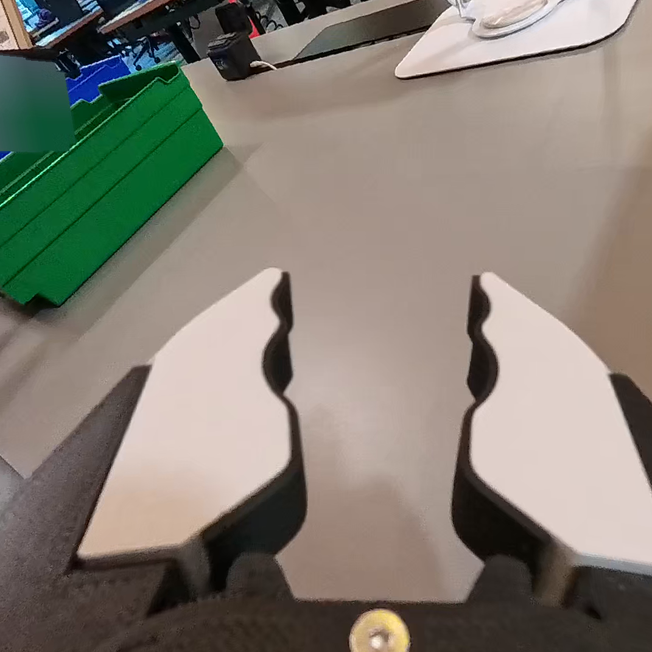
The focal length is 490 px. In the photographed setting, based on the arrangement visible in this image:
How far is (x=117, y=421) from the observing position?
0.283 feet

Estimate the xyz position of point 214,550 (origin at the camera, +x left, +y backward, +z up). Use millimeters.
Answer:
(14, -68, -29)

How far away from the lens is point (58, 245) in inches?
19.97

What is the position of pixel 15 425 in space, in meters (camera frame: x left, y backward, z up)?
(0.234, -0.417, -0.074)

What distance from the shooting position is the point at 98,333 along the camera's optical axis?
1.474 feet

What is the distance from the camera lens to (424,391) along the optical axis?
0.239 metres

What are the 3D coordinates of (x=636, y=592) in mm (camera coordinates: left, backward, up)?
(-38, -57, -32)

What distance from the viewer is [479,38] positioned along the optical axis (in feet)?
1.494

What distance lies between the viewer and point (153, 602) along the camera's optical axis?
0.203ft

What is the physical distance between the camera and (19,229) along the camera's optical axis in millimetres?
482

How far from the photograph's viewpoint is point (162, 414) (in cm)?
8.7

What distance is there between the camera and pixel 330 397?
26.7 cm
